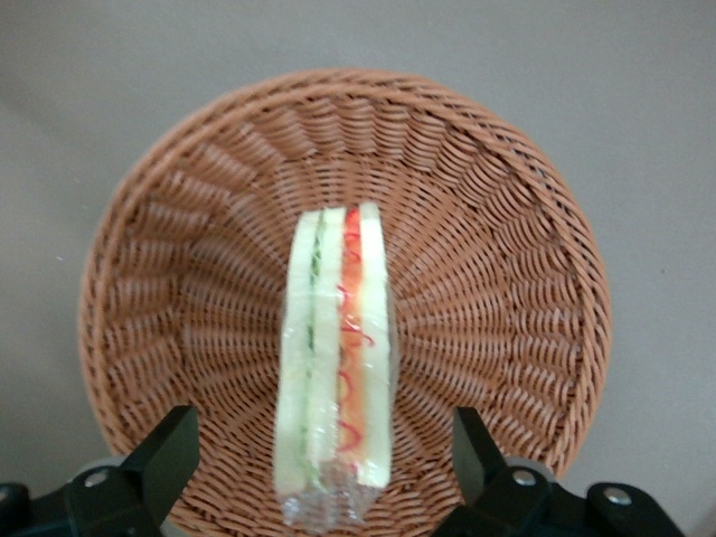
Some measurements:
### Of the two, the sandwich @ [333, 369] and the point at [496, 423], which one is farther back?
the point at [496, 423]

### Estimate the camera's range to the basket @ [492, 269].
27.8 cm

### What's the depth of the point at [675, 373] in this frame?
30.7 cm

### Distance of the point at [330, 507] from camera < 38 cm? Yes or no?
yes

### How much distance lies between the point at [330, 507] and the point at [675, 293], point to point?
27.6 cm

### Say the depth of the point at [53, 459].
30.3 cm

